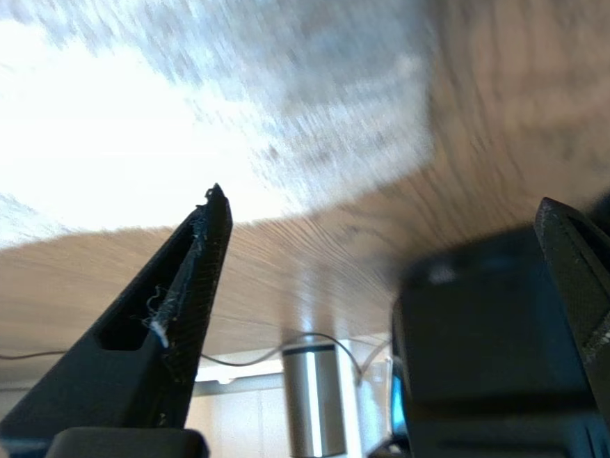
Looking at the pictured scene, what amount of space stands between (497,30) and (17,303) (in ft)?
2.008

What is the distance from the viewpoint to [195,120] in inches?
8.93

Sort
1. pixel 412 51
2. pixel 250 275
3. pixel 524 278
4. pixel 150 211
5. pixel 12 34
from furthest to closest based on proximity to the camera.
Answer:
pixel 250 275 → pixel 524 278 → pixel 150 211 → pixel 412 51 → pixel 12 34

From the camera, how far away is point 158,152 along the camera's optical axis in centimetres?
25.1

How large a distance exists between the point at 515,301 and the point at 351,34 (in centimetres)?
30.4

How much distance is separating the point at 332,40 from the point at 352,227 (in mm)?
251

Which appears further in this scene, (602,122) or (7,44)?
(602,122)

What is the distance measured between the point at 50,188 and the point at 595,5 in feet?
1.010

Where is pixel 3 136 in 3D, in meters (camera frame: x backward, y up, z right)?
(-0.229, 0.044, -0.144)

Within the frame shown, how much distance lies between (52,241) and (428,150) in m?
0.317

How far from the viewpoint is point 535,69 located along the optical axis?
9.16 inches

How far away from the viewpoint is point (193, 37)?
177mm

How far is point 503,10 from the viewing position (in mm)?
194

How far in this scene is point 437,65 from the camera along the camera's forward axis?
8.51 inches

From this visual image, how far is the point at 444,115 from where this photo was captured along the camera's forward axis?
0.258 metres

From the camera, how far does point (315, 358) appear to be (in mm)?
1300

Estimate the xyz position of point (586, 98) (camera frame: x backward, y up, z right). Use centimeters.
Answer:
(-26.1, 8.1, 17.4)

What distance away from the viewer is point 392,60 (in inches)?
8.09

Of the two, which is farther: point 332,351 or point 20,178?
point 332,351

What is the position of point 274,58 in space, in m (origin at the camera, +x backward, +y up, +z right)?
(-0.191, 0.071, -0.012)

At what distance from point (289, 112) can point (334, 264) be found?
0.327m

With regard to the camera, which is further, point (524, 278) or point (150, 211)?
point (524, 278)

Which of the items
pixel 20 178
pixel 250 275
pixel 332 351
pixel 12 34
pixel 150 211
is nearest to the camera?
pixel 12 34
